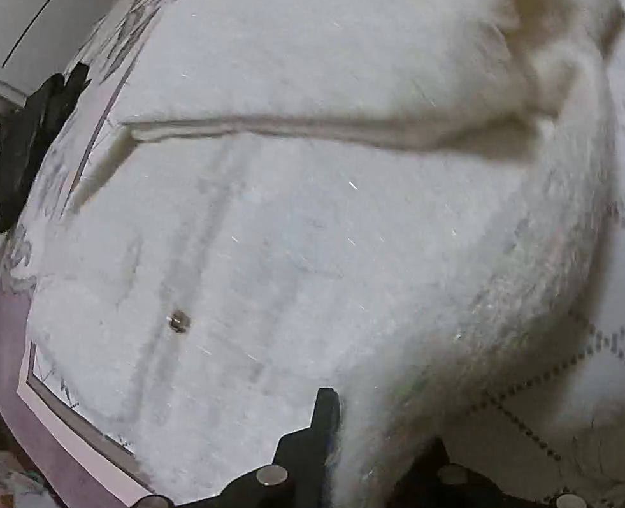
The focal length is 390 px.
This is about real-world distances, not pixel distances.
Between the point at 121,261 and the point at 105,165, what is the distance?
0.134 meters

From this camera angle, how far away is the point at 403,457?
0.261 feet

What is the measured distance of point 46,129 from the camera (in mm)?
647

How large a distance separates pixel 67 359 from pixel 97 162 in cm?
19.5

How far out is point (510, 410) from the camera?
15.0 centimetres

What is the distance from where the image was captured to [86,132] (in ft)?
1.657

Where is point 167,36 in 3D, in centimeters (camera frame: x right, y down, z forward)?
(-16.1, -23.7, 36.0)

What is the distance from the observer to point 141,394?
227 mm

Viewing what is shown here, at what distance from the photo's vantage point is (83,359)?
275 mm

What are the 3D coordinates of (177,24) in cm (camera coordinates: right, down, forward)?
(-15.1, -25.1, 35.8)

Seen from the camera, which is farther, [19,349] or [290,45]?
[19,349]

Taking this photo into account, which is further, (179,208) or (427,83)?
(179,208)

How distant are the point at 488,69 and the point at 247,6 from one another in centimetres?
24.0

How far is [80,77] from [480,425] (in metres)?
0.931

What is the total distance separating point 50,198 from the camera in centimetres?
51.0

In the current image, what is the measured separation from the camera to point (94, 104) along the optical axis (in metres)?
0.542
